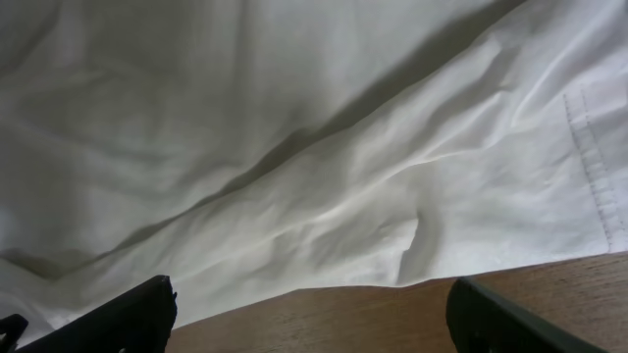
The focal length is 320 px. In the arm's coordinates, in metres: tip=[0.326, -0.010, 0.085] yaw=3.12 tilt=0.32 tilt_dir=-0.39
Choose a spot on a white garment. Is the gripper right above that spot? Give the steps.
White garment: at (324, 186)
Spot straight below the gripper: (360, 189)
Offset right in the image ≈ -0.021 m
Offset up in the image ≈ -0.001 m
Image right, in the arm's axes = (cos(yaw), sin(yaw)) = (cos(3.12), sin(3.12)) = (-1.000, 0.022)
Image up, in the arm's axes = (-sin(yaw), cos(yaw)) = (-0.022, -1.000)
Move = offset right × image right + offset up × image up = -0.021 × (-1.000, 0.022) + (-0.001) × (-0.022, -1.000) = (0.021, 0.001) m
Goal = tip + move = (0.326, -0.010) + (0.021, 0.001) = (0.347, -0.009) m
Distance to move = √(0.021² + 0.001²) = 0.021 m
Lined up (within 0.02 m)? 0.021 ≥ 0.02, so no
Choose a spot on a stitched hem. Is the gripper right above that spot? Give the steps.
Stitched hem: at (589, 156)
Spot straight below the gripper: (360, 189)
Offset right in the image ≈ 0.101 m
Offset up in the image ≈ 0.027 m
Image right, in the arm's axes = (cos(yaw), sin(yaw)) = (cos(3.12), sin(3.12)) = (-1.000, 0.022)
Image up, in the arm's axes = (-sin(yaw), cos(yaw)) = (-0.022, -1.000)
Move = offset right × image right + offset up × image up = 0.101 × (-1.000, 0.022) + 0.027 × (-0.022, -1.000) = (-0.102, -0.025) m
Goal = tip + move = (0.326, -0.010) + (-0.102, -0.025) = (0.224, -0.035) m
Distance to move = √((-0.102)² + (-0.025)²) = 0.105 m
Lined up (within 0.02 m)? 0.105 ≥ 0.02, so no
